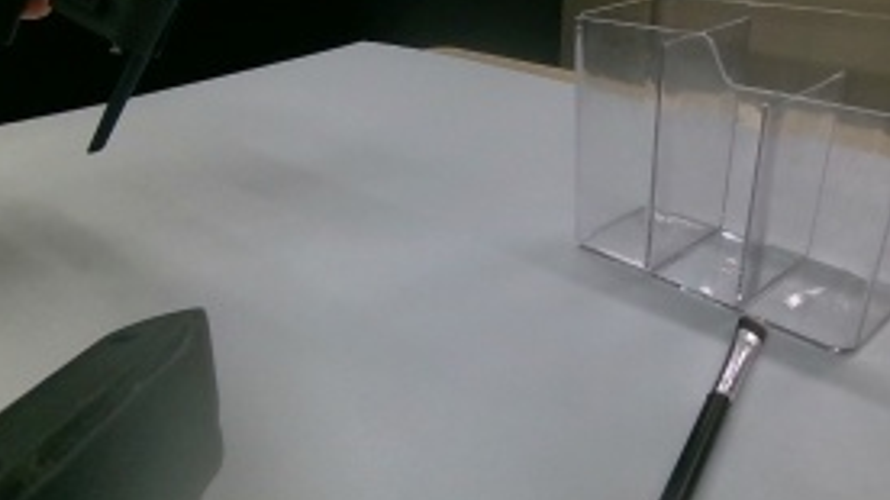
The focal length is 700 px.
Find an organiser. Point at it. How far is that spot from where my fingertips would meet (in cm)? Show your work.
Where the fingertips would meet: at (547, 327), depth ≈ 11.2 cm
Organiser: at (772, 114), depth ≈ 22.2 cm
Forward = object depth - fingertip depth = 22.2 - 11.2 = 11.0 cm
Right of the fingertips ≈ 8.0 cm
Down from the fingertips ≈ -6.1 cm
Total distance = sqrt(forward^2 + right^2 + down^2) = sqrt(11.0^2 + 8.0^2 + (-6.1)^2) = 14.9 cm
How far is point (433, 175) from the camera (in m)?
0.40
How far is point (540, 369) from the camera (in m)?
0.24
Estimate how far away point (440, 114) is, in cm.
49.5
